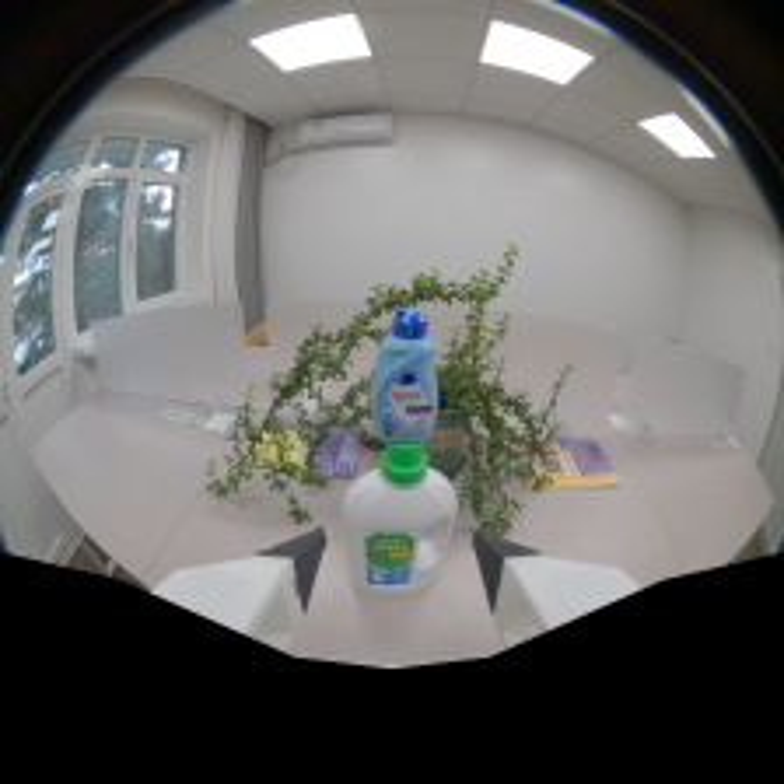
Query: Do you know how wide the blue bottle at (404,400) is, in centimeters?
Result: 4.4 cm
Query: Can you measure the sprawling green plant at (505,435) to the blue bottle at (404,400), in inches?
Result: 14.5 in
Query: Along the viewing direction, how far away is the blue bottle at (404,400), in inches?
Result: 9.6 in
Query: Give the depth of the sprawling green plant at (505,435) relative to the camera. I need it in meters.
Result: 0.542 m
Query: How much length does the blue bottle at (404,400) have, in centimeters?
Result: 10.6 cm
